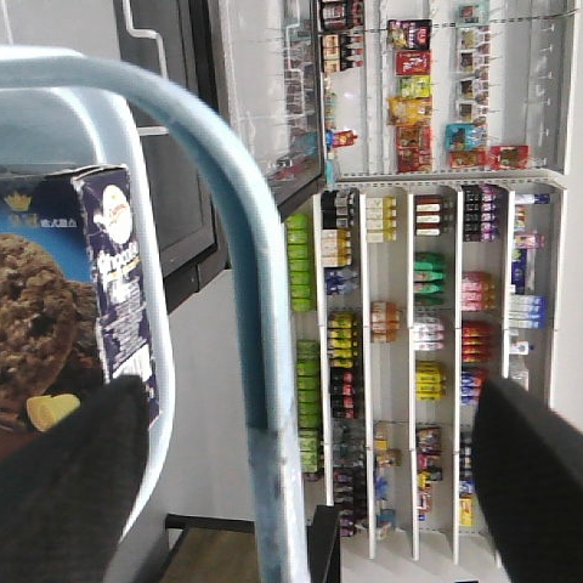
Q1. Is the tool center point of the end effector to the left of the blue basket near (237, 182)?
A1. No

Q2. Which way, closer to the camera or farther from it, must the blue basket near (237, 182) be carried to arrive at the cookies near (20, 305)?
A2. Farther

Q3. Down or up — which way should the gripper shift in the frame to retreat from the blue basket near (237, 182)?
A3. Down

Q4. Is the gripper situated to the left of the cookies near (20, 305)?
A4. No

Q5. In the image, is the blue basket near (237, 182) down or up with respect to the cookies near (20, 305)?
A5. Up

